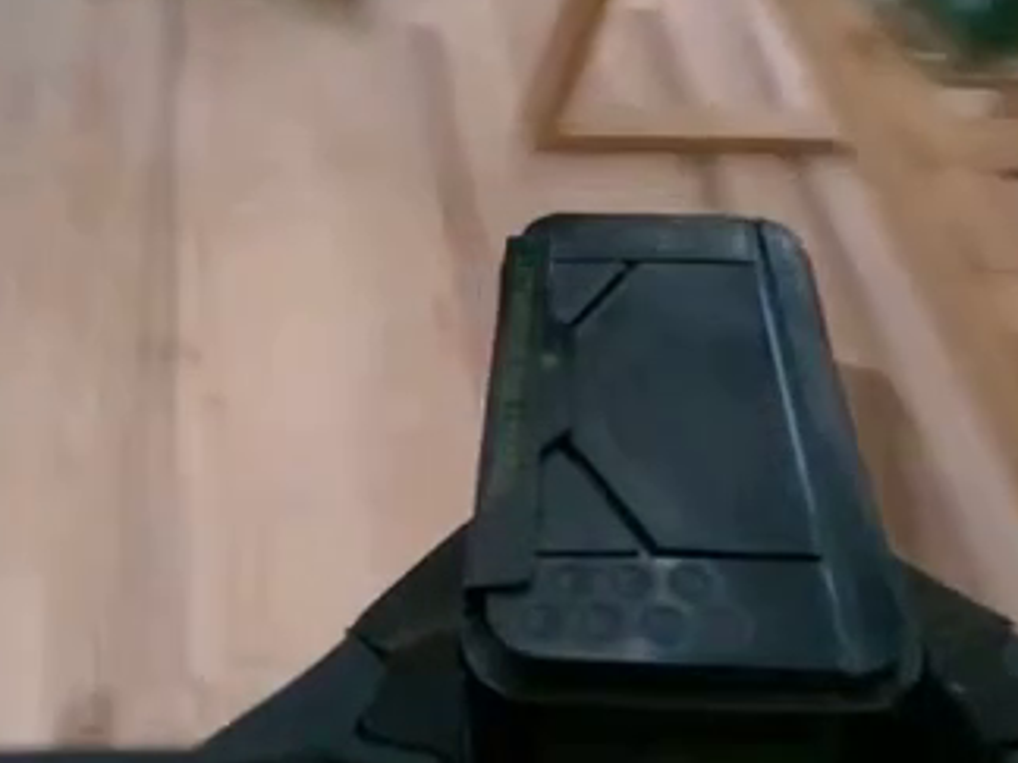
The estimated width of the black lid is 3.1 cm.
